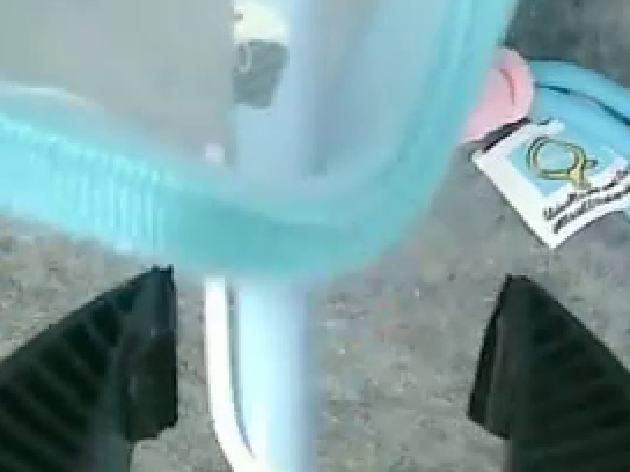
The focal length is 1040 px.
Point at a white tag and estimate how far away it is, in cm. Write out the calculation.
Location: (559, 179)
Opposite edges: (516, 212), (595, 144)
Size in pixels = √((595 − 516)² + (212 − 144)²) = 104 px
Physical size ≈ 2.2 cm
Distance = focal length × physical size ÷ size in pixels = 1040 × 2.2 ÷ 104 = 22.0 cm
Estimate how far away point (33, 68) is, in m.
0.210
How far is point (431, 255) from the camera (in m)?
0.228
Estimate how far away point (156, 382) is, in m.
0.118
